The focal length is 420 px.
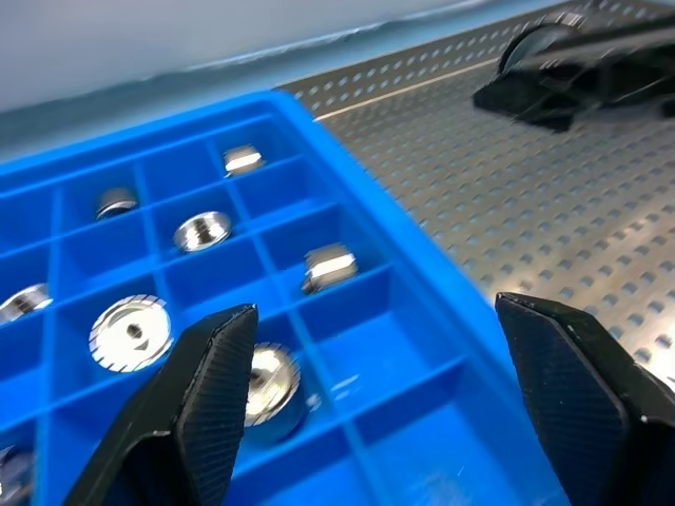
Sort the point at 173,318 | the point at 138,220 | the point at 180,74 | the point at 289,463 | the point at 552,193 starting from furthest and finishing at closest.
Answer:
the point at 180,74 → the point at 552,193 → the point at 138,220 → the point at 173,318 → the point at 289,463

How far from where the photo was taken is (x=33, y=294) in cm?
21.3

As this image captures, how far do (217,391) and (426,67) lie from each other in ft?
1.43

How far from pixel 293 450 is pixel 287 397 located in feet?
0.08

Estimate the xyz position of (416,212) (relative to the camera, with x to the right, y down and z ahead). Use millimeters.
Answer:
(53, -31, 285)

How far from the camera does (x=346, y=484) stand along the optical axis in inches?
6.45

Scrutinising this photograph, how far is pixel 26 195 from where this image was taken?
25.1 cm

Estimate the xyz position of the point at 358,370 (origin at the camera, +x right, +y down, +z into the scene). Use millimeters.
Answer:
(9, 54, 200)

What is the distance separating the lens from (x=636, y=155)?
32.1cm

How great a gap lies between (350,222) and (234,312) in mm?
142

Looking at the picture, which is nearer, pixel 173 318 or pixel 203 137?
pixel 173 318

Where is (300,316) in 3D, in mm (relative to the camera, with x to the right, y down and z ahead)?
(-18, 27, 192)

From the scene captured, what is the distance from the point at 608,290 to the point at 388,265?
13.7 centimetres

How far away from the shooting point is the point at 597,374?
6.6 centimetres

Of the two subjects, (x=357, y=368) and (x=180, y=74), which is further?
(x=180, y=74)

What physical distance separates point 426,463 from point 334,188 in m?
0.14

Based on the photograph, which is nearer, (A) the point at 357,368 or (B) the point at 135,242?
(A) the point at 357,368

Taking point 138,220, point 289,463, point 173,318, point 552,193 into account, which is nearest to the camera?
point 289,463

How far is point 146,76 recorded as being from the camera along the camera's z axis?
0.44 m

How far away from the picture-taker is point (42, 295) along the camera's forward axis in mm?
215

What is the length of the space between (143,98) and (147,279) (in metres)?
0.32

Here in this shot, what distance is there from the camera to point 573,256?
254 millimetres

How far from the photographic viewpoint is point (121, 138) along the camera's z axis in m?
0.27
